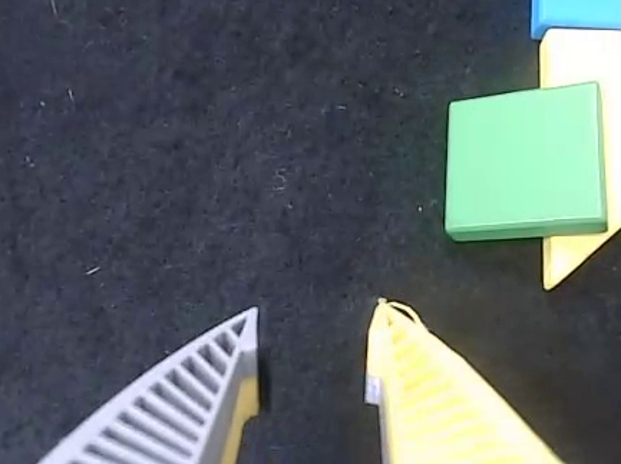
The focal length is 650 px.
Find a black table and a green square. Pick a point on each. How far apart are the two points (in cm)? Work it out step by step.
Black table: pixel (70, 108), depth ≈ 17.7 cm
Green square: pixel (528, 163), depth ≈ 14.8 cm
Difference in the image plane ≈ 11.5 cm
Depth difference = 17.7 - 14.8 = 2.9 cm
Straight-line distance = √(difference in the image plane² + depth difference²) = √(11.5² + 2.9²) = 11.9 cm
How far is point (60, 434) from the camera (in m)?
0.15
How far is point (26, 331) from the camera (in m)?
0.16
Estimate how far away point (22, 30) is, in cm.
18.6
